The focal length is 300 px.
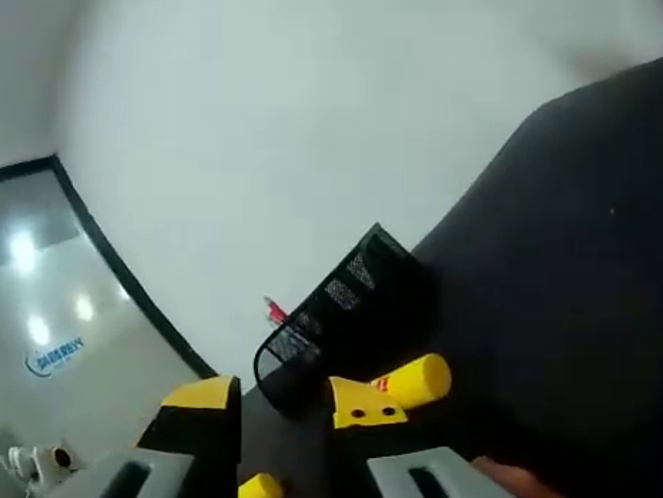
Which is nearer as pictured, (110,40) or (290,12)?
(290,12)

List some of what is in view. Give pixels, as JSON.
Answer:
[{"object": "holder", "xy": [341, 313]}]

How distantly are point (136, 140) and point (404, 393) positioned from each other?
1053mm

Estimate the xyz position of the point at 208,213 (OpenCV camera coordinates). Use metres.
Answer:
(-0.340, -0.100, 0.790)

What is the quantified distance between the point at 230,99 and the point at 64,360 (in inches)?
39.24

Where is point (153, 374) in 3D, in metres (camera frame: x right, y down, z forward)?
(-0.620, 0.463, 0.879)

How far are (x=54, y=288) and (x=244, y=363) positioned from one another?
0.797m

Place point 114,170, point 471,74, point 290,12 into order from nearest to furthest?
point 471,74
point 290,12
point 114,170

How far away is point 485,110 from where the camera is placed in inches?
19.55

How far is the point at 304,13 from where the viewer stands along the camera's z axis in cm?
53.4

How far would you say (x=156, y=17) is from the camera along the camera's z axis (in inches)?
25.19

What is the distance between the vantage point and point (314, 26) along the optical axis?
540 mm

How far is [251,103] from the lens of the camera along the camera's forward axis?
649mm

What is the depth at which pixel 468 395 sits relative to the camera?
0.460 ft

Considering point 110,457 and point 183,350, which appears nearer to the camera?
point 110,457

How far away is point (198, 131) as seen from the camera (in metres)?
0.721

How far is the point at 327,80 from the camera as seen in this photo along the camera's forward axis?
1.897 ft

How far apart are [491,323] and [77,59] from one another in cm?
169.3
